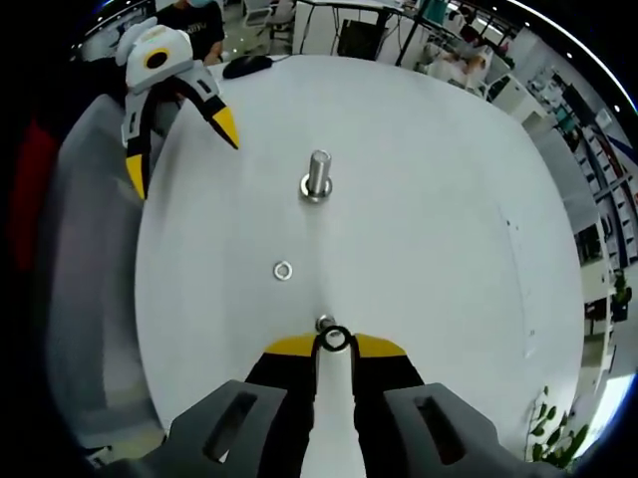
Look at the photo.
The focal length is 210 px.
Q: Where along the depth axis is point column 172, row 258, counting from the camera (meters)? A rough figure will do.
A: ~0.20 meters.
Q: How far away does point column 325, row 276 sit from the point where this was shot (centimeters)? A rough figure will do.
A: ~22 centimeters.
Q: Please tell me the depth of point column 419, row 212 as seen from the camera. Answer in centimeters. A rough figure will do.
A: ~26 centimeters.
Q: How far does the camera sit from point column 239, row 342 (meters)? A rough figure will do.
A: ~0.18 meters.
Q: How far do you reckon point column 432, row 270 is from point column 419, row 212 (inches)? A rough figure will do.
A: ~3 inches.
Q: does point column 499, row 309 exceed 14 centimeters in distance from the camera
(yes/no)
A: Yes.
